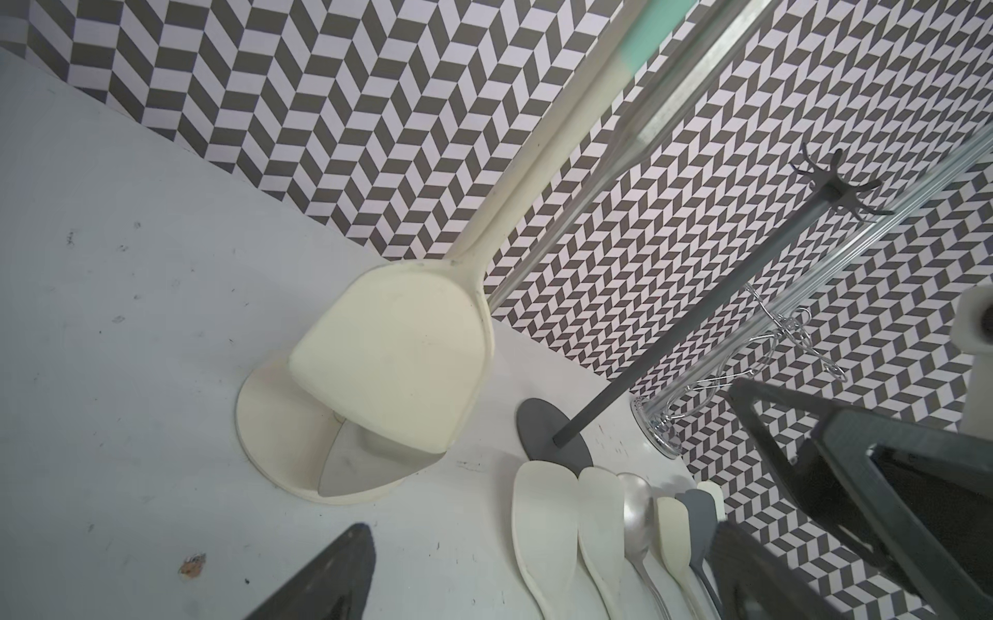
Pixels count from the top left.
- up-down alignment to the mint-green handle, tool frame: 4.7 inches up
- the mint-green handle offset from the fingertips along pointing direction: 4.2 inches
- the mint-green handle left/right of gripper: right
